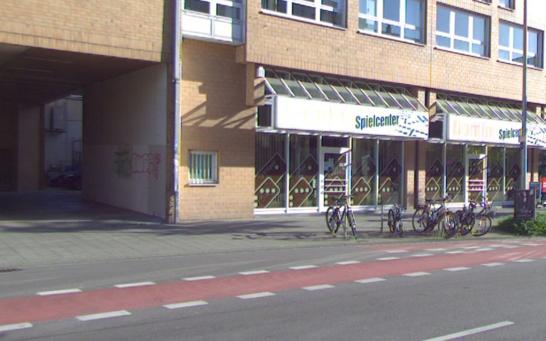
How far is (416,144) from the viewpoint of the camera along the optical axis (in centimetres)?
2397

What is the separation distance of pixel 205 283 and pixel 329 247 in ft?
16.6

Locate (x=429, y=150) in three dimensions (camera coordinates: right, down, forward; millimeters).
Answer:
(6419, -796, 24762)

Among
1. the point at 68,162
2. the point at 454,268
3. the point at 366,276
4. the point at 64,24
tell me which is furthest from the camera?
the point at 68,162

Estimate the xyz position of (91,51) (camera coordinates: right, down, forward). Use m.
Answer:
(-4.54, -2.93, 16.88)

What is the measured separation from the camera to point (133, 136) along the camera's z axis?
2030cm

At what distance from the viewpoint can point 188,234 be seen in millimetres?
15457

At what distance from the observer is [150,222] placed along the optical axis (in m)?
17.7

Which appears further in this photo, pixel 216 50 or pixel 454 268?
pixel 216 50

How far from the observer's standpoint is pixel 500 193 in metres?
27.1

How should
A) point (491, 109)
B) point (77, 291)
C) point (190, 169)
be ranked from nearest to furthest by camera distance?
point (77, 291), point (190, 169), point (491, 109)

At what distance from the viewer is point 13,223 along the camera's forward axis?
16.3m

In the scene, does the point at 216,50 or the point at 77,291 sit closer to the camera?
the point at 77,291

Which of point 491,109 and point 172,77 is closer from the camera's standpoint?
point 172,77

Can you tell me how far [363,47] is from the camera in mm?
21548

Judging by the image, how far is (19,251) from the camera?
1263 cm

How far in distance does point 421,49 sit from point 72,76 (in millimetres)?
12443

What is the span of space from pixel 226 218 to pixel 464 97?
1182 centimetres

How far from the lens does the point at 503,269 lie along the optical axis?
393 inches

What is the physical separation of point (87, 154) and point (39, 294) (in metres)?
16.4

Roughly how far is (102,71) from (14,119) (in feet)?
39.9

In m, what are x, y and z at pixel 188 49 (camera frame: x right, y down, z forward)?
(-2.42, -3.42, 18.97)

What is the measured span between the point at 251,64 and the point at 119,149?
5298 millimetres
